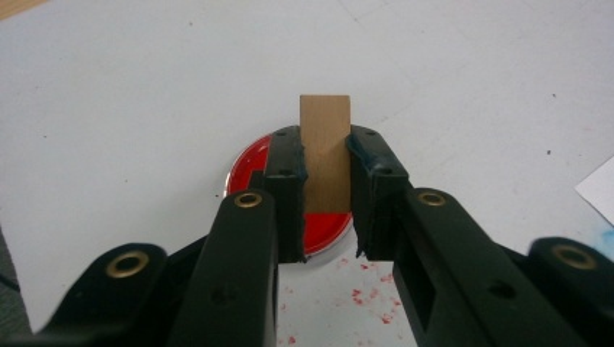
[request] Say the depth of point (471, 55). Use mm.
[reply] roughly 228 millimeters
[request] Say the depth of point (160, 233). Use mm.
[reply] roughly 189 millimeters
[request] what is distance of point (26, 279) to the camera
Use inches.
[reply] roughly 7.1 inches
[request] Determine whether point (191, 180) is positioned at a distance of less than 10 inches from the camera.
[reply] yes
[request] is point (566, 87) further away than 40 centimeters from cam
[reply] no
